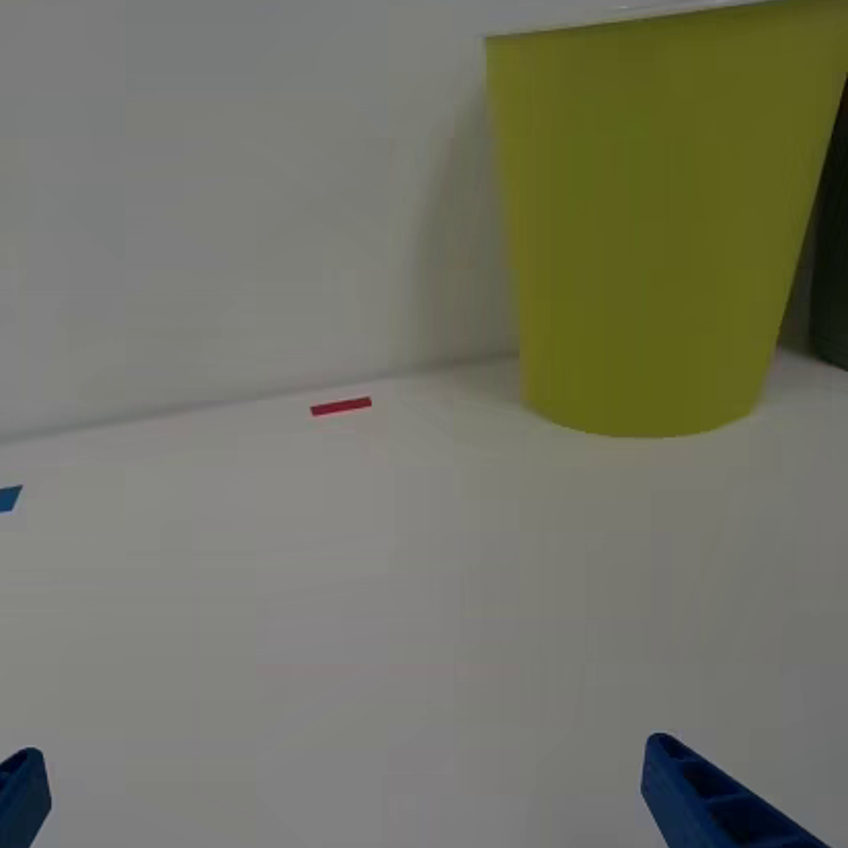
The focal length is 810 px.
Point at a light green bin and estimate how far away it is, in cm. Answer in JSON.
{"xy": [653, 222], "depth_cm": 42.4}
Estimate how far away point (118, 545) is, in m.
0.469
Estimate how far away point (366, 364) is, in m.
0.632
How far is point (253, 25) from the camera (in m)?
0.506
